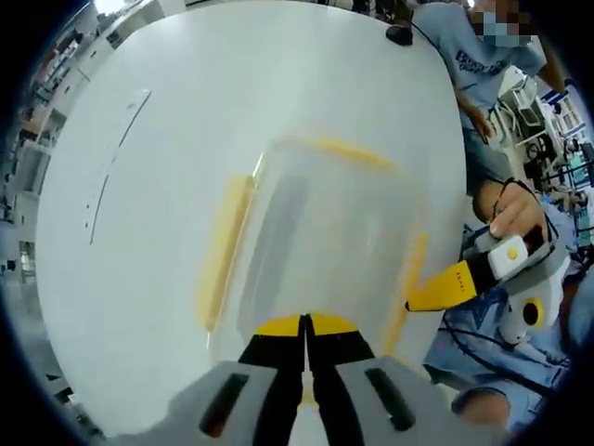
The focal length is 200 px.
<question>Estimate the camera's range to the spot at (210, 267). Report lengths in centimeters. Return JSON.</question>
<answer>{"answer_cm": 20.2}</answer>
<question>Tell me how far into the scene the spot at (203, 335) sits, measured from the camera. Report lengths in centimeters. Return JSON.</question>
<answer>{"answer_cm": 19.1}</answer>
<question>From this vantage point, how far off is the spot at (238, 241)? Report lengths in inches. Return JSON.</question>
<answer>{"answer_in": 8.2}</answer>
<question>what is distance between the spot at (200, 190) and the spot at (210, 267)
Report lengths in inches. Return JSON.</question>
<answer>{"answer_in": 3.6}</answer>
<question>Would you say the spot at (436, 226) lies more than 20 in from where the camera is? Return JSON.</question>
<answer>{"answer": false}</answer>
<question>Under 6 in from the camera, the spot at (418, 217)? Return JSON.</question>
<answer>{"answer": false}</answer>
